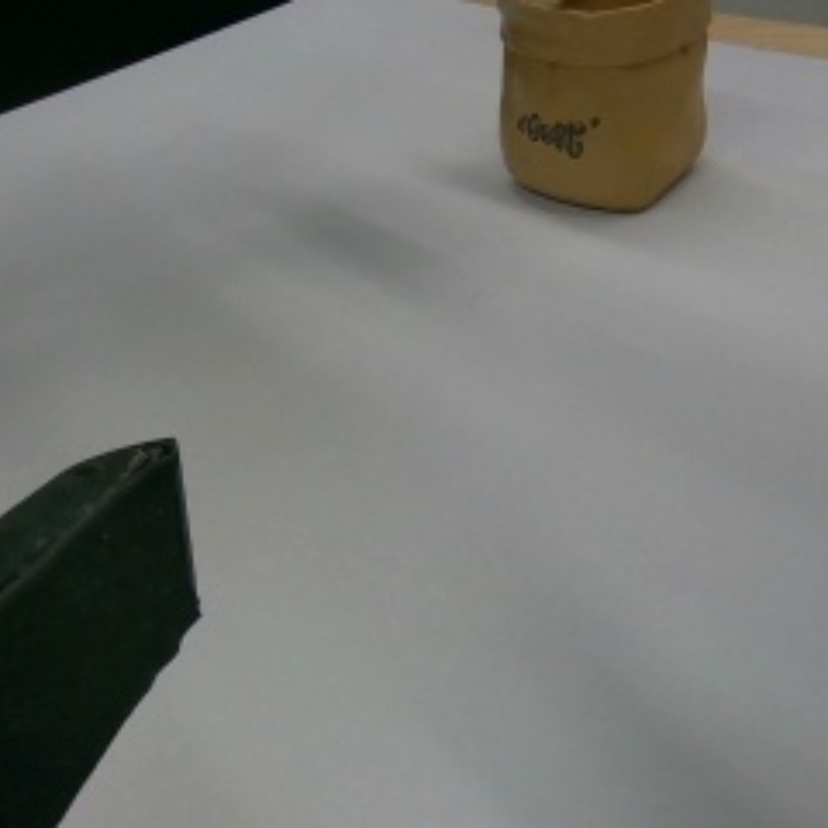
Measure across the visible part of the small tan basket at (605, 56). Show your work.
Actual size ≈ 7.8 cm
Edge pixels: (501, 105), (702, 105)
Apparent size = 702 − 501 = 201 px
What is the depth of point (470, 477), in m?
0.211
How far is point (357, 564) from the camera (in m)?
0.195
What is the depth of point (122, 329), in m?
0.295
